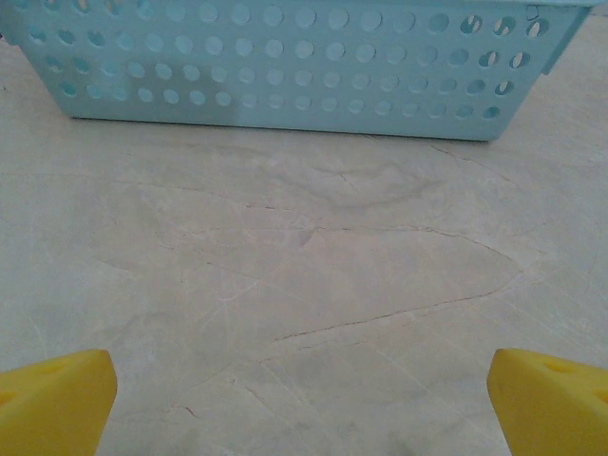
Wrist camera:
Find the distance between point (28, 346) and the camera.
A. 0.07 metres B. 0.03 metres C. 0.15 metres
C
Find the distance between point (18, 219) and the camera.
A. 0.18 metres B. 0.35 metres
A
Find the distance between point (116, 90) and the camera.
A. 0.21 metres B. 0.14 metres C. 0.10 metres D. 0.07 metres
A
Find the distance between point (223, 414) and the camera.
A. 0.24 metres B. 0.13 metres C. 0.07 metres
B
Find the distance between point (355, 19) and the camera.
A. 0.11 metres B. 0.17 metres
B
Find the distance between point (552, 318) and the camera.
A. 0.62 metres B. 0.16 metres C. 0.31 metres
B
